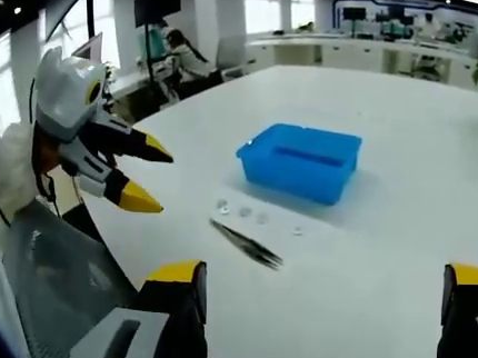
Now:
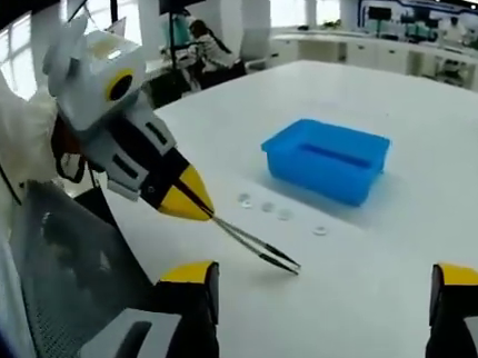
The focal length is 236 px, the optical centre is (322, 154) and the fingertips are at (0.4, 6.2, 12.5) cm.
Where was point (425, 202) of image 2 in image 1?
[401, 197]
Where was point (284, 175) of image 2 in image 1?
[259, 179]
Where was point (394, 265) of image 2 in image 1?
[373, 260]
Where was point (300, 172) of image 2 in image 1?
[275, 176]
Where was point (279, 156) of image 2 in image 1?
[254, 161]
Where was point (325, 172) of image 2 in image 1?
[298, 174]
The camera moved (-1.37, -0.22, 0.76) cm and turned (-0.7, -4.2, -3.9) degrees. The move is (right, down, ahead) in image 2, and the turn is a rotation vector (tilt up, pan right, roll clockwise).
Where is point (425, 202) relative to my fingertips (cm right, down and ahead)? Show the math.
In image 1: (401, 197)
Lens distortion: too large to triangulate
Depth by eye ~ 31.1 cm
Right of the camera ~ 14.8 cm
Down from the camera ~ 7.0 cm
From the fingertips = (right, down, depth) - fingertips = (14.8, 7.0, 31.1) - (0.4, 6.2, 12.5) = (14.4, 0.8, 18.6) cm
Between the fingers? no
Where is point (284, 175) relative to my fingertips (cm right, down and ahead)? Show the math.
In image 1: (259, 179)
Lens distortion: small
Without the rotation = (259, 179) rotated by (0.7, 4.2, 3.9) degrees = (276, 172)
Disparity in x = 276 - 284 = -8 px, too small to triangulate
Depth by eye ~ 34.9 cm
Right of the camera = (x - centre x) * depth / focal length = (284 - 322) * 34.9 / 236 = -5.6 cm
Down from the camera = (y - centre y) * depth / focal length = (175 - 154) * 34.9 / 236 = 3.1 cm
From the fingertips = (right, down, depth) - fingertips = (-5.6, 3.1, 34.9) - (0.4, 6.2, 12.5) = (-6.0, -3.1, 22.4) cm
Between the fingers? no
